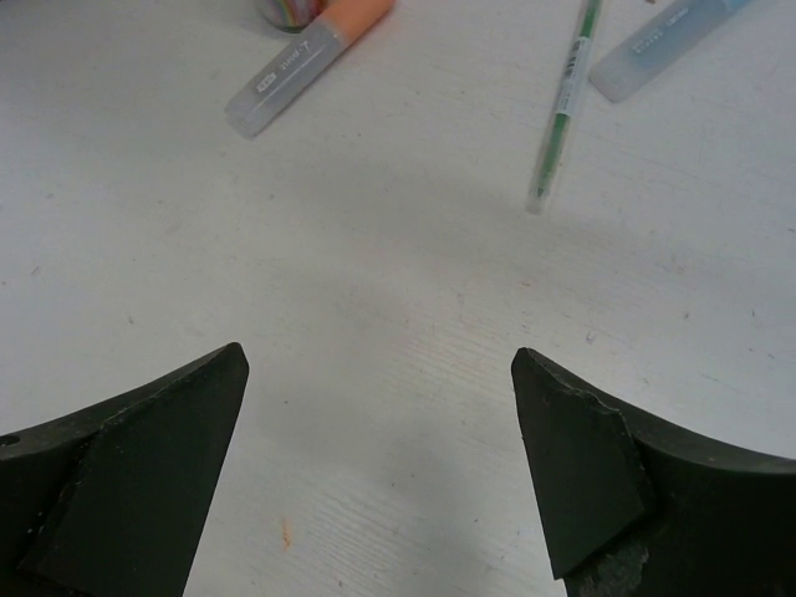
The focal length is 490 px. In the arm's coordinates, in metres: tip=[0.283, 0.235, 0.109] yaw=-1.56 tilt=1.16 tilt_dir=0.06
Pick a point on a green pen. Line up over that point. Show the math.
Green pen: pixel (573, 80)
Spot straight below the gripper: (405, 389)
Offset right in the image ≈ 0.092 m
Offset up in the image ≈ 0.163 m
Image right, in the arm's axes = (cos(yaw), sin(yaw)) = (cos(-1.56), sin(-1.56)) = (0.011, -1.000)
Image up, in the arm's axes = (-sin(yaw), cos(yaw)) = (1.000, 0.011)
Move = offset right · image right + offset up · image up = 0.092 · (0.011, -1.000) + 0.163 · (1.000, 0.011) = (0.164, -0.090) m
New position = tip + move = (0.283, 0.235) + (0.164, -0.090) = (0.447, 0.145) m
Length of the move = √(0.164² + (-0.090)²) = 0.187 m
Already lined up (within 0.02 m)? 0.187 ≥ 0.02, so no
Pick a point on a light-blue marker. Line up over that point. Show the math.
Light-blue marker: pixel (644, 55)
Spot straight below the gripper: (405, 389)
Offset right in the image ≈ 0.127 m
Offset up in the image ≈ 0.171 m
Image right, in the arm's axes = (cos(yaw), sin(yaw)) = (cos(-1.56), sin(-1.56)) = (0.011, -1.000)
Image up, in the arm's axes = (-sin(yaw), cos(yaw)) = (1.000, 0.011)
Move = offset right · image right + offset up · image up = 0.127 · (0.011, -1.000) + 0.171 · (1.000, 0.011) = (0.172, -0.125) m
New position = tip + move = (0.283, 0.235) + (0.172, -0.125) = (0.455, 0.110) m
Length of the move = √(0.172² + (-0.125)²) = 0.213 m
Already lined up (within 0.02 m)? 0.213 ≥ 0.02, so no
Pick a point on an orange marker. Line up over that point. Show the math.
Orange marker: pixel (311, 50)
Spot straight below the gripper: (405, 389)
Offset right in the image ≈ -0.050 m
Offset up in the image ≈ 0.182 m
Image right, in the arm's axes = (cos(yaw), sin(yaw)) = (cos(-1.56), sin(-1.56)) = (0.011, -1.000)
Image up, in the arm's axes = (-sin(yaw), cos(yaw)) = (1.000, 0.011)
Move = offset right · image right + offset up · image up = -0.050 · (0.011, -1.000) + 0.182 · (1.000, 0.011) = (0.181, 0.052) m
New position = tip + move = (0.283, 0.235) + (0.181, 0.052) = (0.464, 0.287) m
Length of the move = √(0.181² + 0.052²) = 0.188 m
Already lined up (within 0.02 m)? 0.188 ≥ 0.02, so no
